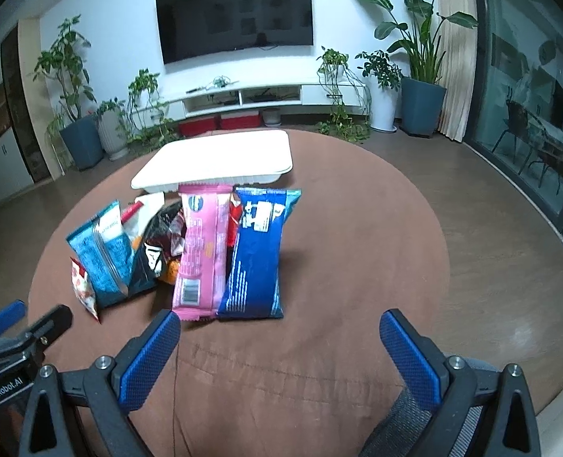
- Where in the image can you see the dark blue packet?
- x=257, y=255
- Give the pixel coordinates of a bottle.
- I'd need a view that shows the bottle, and this one doesn't.
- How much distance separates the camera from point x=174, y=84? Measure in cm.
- roughly 170 centimeters
